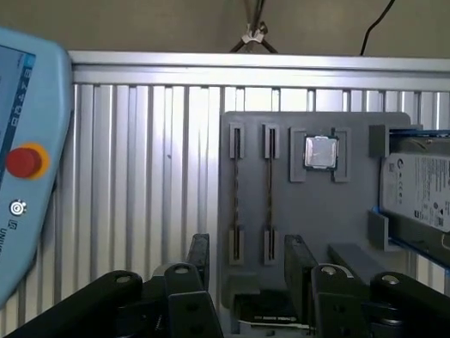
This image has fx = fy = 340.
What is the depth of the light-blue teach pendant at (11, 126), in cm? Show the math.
Actual size ~ 26.9 cm
Endpoints: (11, 30), (11, 294)
Apparent size = 294 - 30 = 264 px
Distance = focal length * actual size / apparent size = 340 * 26.9 / 264 = 34.6 cm
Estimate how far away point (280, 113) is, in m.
0.366
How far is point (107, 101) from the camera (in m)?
0.373
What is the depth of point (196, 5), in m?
1.166
